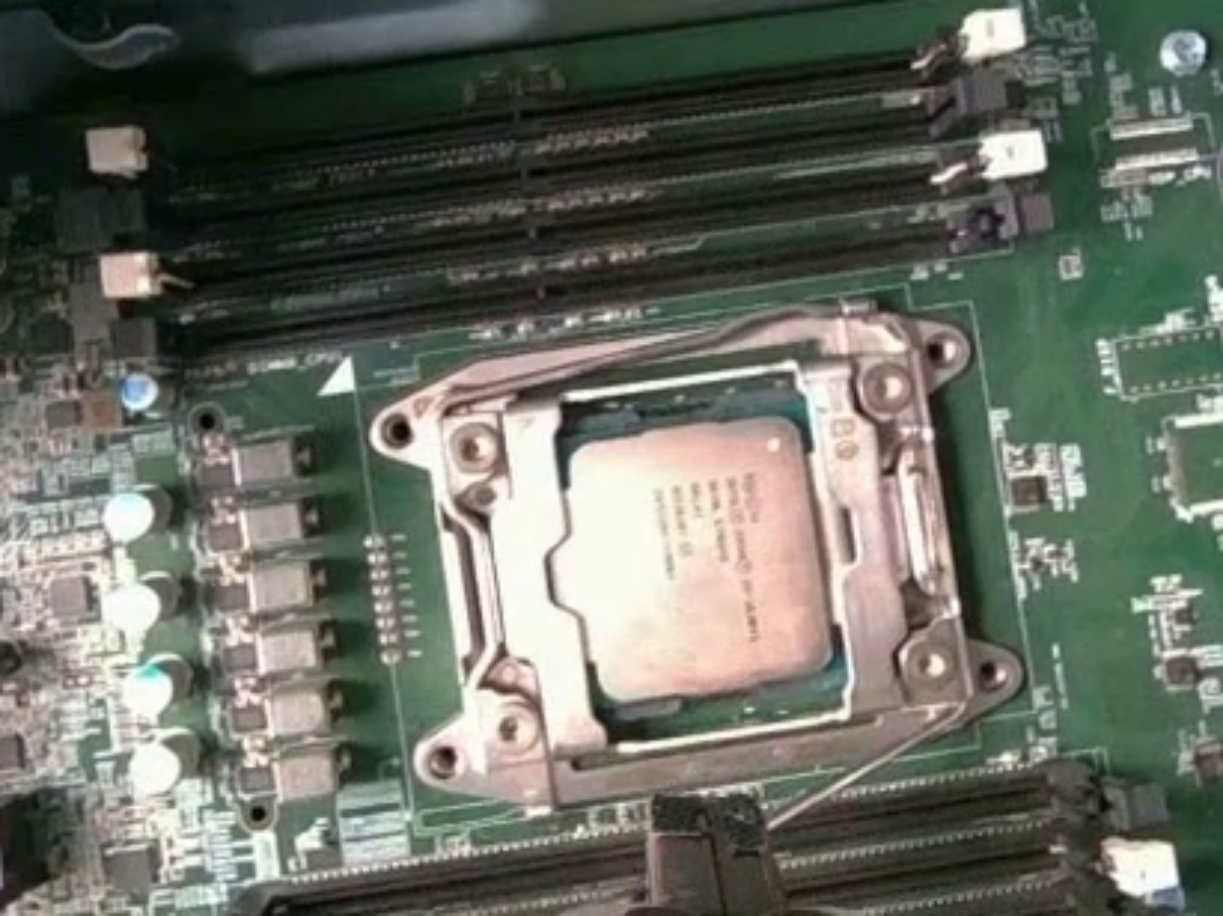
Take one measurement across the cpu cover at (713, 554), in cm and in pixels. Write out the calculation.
True size ~ 8.3 cm
Endpoints: (448, 595), (945, 519)
Apparent size = sqrt((945 - 448)**2 + (595 - 519)**2) = 503 px
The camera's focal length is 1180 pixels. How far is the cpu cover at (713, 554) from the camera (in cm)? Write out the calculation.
Distance = focal length * true size / apparent size = 1180 * 8.3 / 503 = 19.5 cm
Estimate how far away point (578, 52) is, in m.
0.21
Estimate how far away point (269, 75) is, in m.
0.20
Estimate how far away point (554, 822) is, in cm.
19.6
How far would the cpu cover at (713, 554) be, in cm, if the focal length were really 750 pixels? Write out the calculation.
Distance = focal length * true size / apparent size = 750 * 8.3 / 503 = 12.4 cm
